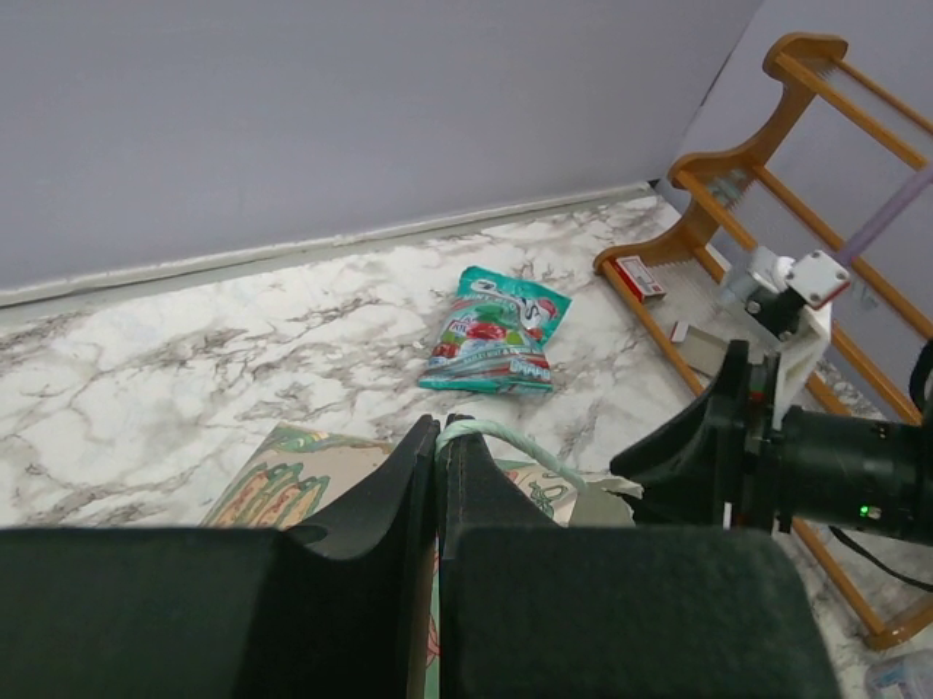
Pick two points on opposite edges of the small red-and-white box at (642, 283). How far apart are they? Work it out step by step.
True span ≈ 6.7 cm
Endpoints: (622, 258), (654, 298)
Span in the image = √((654 - 622)² + (298 - 258)²) = 51 px
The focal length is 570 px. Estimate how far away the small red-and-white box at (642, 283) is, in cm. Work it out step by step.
Distance from the camera = focal length · true span / span in the image = 570 · 6.7 / 51 = 74.9 cm
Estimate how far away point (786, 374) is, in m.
0.263
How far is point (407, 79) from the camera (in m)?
0.565
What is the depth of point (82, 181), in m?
0.484
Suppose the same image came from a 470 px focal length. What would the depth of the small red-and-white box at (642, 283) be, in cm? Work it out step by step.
Distance from the camera = focal length · true span / span in the image = 470 · 6.7 / 51 = 61.7 cm
